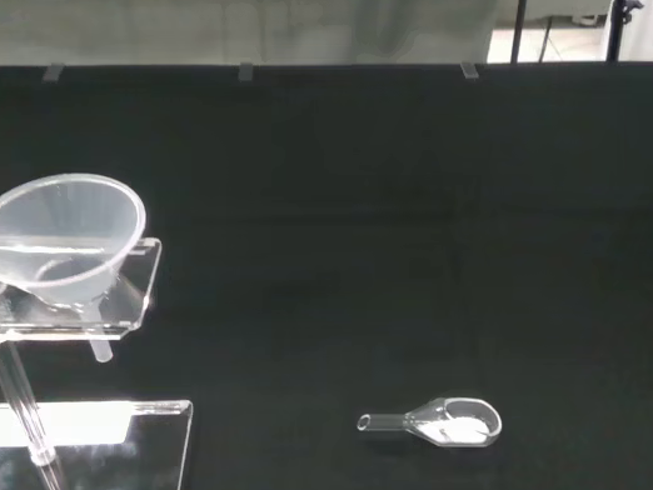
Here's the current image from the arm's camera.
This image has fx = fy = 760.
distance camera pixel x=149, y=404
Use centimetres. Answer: Roughly 59.5 cm from the viewpoint.
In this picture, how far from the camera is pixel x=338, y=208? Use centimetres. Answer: That's 78.7 cm.
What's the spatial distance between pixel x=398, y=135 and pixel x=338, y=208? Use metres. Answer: Somewhere around 0.157 m.
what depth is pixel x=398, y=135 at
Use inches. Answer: Approximately 35.2 in.
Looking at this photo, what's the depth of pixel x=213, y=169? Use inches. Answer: Looks like 33.1 in.
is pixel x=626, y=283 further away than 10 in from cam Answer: Yes.
